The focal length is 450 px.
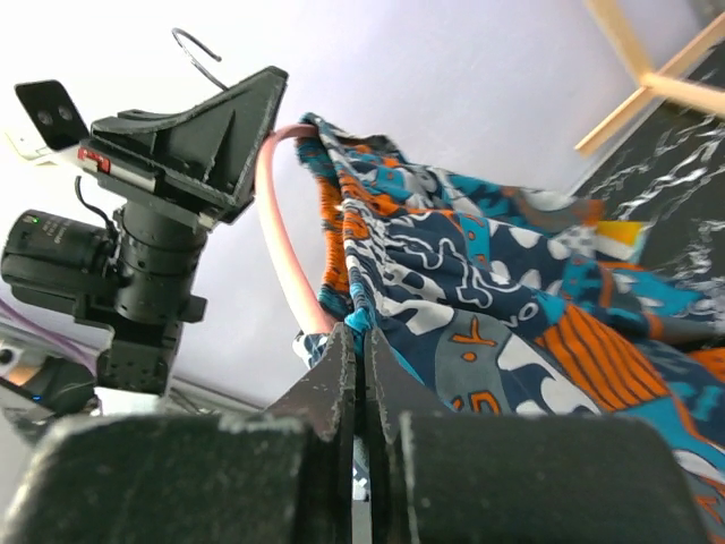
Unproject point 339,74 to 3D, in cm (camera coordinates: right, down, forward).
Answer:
(-3.8, -28.1, 61.2)

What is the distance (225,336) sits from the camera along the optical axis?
0.80m

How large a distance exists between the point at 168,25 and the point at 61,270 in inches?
15.06

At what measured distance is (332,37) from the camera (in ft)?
1.92

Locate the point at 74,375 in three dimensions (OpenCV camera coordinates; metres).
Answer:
(-0.502, 0.169, 0.752)

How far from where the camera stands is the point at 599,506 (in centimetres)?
2.9

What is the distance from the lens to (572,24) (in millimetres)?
635

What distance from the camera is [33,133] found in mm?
272

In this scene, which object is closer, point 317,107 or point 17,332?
point 317,107

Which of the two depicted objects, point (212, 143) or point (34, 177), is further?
point (34, 177)

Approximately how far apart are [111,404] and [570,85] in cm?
74.0

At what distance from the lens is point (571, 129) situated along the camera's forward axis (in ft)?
2.38

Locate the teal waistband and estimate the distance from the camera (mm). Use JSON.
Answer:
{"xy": [363, 331], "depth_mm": 134}

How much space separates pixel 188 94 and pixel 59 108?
0.33 metres

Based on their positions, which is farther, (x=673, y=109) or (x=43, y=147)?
(x=673, y=109)

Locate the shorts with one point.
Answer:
(510, 283)

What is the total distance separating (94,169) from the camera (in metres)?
0.27

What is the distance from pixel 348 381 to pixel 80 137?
303mm

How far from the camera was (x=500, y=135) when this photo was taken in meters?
0.71

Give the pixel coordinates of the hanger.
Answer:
[278, 227]
